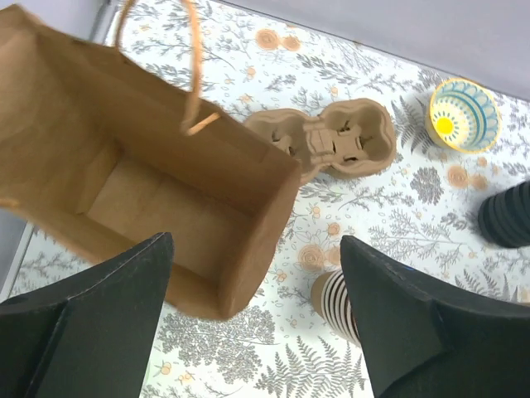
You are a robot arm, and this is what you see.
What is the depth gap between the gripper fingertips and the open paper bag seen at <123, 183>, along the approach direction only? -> 22.1 cm
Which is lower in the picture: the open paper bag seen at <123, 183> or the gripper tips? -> The gripper tips
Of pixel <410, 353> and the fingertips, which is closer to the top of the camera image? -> The fingertips
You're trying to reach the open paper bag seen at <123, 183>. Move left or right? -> Left
